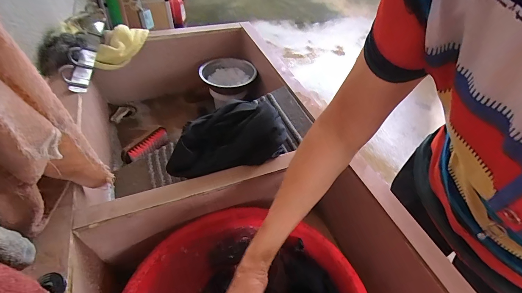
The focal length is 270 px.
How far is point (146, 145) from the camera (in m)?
0.682
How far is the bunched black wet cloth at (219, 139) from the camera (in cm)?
46.8
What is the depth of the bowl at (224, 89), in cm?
80.8
